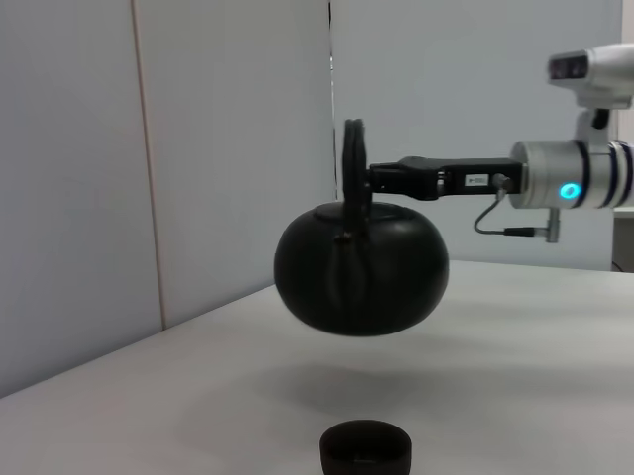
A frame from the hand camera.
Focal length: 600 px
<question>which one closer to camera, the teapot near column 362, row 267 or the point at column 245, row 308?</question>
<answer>It looks like the teapot near column 362, row 267 is nearer.</answer>
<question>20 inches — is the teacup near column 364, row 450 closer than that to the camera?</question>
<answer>yes</answer>
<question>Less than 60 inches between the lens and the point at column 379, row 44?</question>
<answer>yes</answer>
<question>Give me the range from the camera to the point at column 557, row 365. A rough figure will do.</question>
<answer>Looks like 20 inches.</answer>
